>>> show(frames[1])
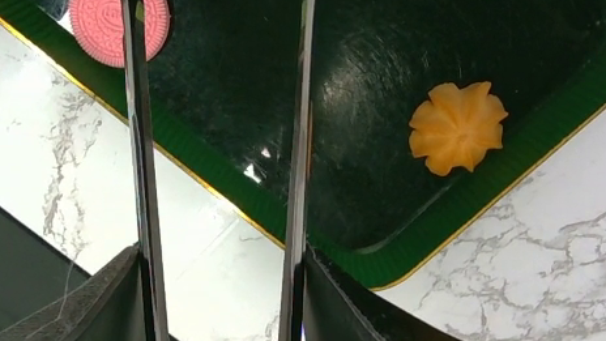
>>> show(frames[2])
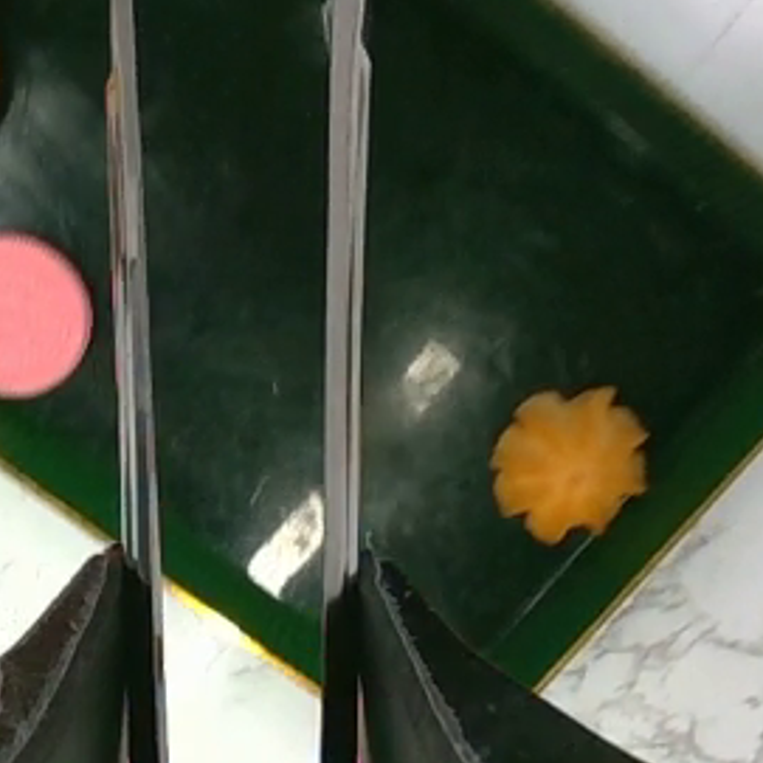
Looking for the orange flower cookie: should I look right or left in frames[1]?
right
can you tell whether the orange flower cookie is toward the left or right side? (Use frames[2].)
right
